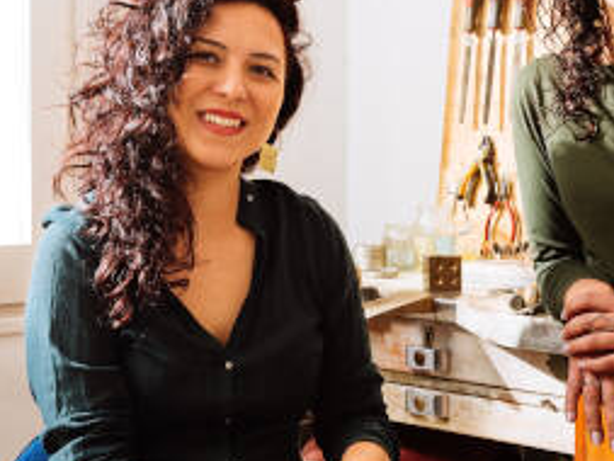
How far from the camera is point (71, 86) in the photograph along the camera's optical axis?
8.55 feet

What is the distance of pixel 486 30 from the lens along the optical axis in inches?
103

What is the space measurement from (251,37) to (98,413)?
0.45 metres

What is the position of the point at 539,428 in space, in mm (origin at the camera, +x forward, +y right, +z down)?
(2029, 374, 318)

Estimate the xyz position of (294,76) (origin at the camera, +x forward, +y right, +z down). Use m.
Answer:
(1.55, -0.01, -0.19)

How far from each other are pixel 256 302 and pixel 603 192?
429 millimetres

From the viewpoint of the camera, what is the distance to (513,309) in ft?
6.60

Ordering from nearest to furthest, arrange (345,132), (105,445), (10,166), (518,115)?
(105,445) < (518,115) < (10,166) < (345,132)

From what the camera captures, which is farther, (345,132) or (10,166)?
(345,132)

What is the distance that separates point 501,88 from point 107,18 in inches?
48.6

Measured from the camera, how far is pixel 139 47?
1.42 meters

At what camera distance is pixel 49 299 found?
4.48 feet

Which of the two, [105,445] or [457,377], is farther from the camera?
[457,377]

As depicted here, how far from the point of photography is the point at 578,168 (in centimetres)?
151

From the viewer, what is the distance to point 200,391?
1388 millimetres

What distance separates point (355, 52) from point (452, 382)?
1.10m

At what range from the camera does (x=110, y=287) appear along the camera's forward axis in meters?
1.37

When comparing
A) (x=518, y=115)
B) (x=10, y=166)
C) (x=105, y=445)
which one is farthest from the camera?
(x=10, y=166)

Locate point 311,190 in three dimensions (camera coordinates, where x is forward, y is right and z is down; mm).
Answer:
(3011, 12, -95)

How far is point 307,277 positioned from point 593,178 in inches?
14.2

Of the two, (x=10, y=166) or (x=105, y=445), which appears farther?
(x=10, y=166)

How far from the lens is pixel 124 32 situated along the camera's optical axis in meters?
1.45

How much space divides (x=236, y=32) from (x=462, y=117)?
127cm
